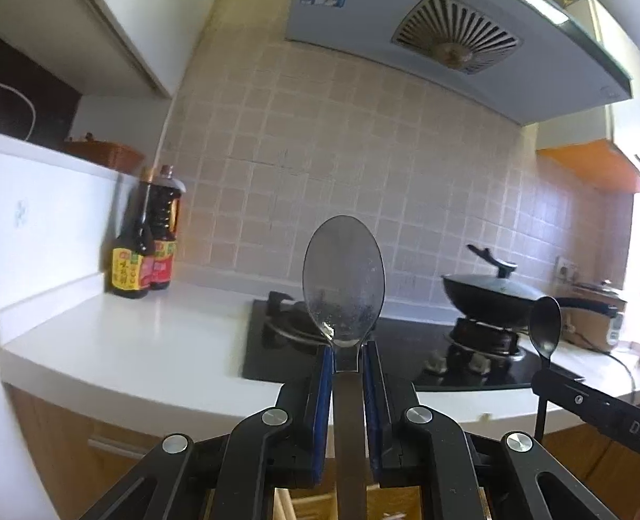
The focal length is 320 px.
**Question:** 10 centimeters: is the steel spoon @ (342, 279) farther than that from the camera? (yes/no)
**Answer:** yes

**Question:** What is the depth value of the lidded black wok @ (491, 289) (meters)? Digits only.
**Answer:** 0.610

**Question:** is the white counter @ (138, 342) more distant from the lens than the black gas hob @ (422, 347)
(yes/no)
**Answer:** no

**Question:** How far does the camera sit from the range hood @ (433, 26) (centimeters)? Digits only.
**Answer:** 63.6

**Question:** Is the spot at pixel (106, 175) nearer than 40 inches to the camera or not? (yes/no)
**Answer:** yes

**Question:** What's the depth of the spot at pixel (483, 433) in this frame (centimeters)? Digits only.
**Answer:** 35.9

